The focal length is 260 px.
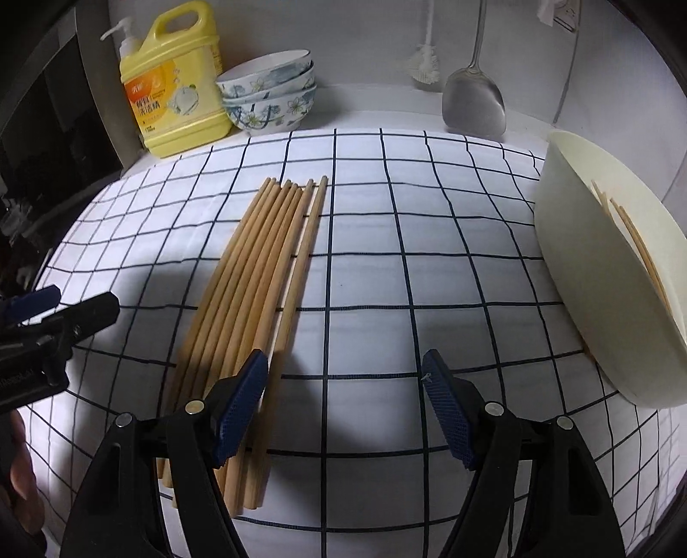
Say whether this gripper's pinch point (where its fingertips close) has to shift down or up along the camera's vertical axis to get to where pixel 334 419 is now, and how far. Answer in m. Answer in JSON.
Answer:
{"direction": "down", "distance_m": 0.023}

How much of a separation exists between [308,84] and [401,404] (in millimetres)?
317

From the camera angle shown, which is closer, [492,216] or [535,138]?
[492,216]

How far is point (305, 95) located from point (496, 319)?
0.945ft

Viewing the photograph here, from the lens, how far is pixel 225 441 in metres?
0.066

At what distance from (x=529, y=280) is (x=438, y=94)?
0.319 metres

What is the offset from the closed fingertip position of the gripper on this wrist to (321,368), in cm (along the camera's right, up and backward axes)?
(-1.3, -0.1, 0.0)

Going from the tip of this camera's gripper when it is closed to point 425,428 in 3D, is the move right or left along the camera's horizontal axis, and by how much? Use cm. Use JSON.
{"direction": "right", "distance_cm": 3.8}

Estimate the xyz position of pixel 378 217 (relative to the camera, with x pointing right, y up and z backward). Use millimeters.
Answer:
(25, 55, -186)

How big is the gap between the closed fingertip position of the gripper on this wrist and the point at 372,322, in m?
0.028

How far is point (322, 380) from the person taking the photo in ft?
0.411

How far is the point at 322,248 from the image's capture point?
17.1 cm

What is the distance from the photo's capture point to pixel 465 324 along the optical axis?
0.457 ft

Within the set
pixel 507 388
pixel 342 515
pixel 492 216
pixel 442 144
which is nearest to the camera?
pixel 342 515

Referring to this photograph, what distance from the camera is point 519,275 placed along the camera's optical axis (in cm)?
15.7

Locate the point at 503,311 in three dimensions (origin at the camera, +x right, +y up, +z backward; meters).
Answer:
(0.098, -0.012, -0.143)

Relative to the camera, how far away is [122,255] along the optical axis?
17.8cm

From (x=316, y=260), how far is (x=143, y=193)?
240 millimetres

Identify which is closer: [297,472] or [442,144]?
[297,472]

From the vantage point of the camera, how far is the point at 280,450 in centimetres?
10.6

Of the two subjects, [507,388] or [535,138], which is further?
[535,138]

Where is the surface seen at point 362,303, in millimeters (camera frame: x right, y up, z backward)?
(10, -6, -148)

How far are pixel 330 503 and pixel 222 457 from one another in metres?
0.062

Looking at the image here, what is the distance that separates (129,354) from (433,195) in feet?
0.847

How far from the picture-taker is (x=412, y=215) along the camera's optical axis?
0.187 meters

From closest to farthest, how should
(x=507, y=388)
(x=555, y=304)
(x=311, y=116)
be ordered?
(x=507, y=388)
(x=555, y=304)
(x=311, y=116)

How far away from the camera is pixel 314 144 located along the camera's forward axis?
0.233 m
